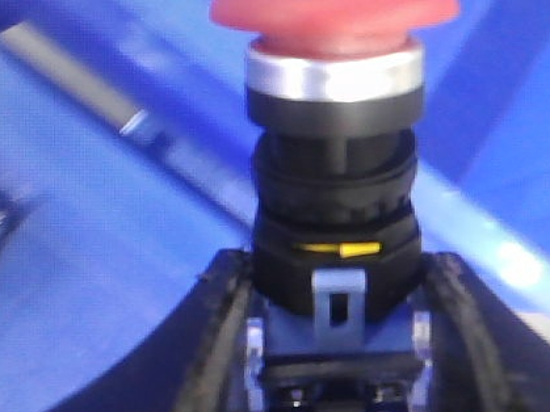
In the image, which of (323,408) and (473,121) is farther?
(473,121)

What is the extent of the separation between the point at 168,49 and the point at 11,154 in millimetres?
53

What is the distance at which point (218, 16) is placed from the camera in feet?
0.320

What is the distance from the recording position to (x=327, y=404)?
0.112 m

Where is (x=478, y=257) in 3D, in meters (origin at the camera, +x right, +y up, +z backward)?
(0.061, -0.016, -0.192)

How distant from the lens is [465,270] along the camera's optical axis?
0.109 meters

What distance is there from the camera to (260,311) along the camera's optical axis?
4.45 inches

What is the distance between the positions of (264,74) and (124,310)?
24.1 cm

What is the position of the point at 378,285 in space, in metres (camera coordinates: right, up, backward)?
(0.017, -0.013, -0.107)

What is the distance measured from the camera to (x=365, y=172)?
10.2 centimetres

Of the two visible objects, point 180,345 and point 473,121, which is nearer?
point 180,345

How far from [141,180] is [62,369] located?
16.2 centimetres

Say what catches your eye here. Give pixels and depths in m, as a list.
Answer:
- red button [334,11]: 0.089 m

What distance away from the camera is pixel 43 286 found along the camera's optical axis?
0.310 metres

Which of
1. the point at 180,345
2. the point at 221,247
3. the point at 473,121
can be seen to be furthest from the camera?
the point at 473,121

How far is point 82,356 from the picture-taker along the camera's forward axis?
1.019 feet

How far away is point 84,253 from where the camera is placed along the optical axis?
31.5 cm

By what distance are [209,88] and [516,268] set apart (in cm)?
10.8
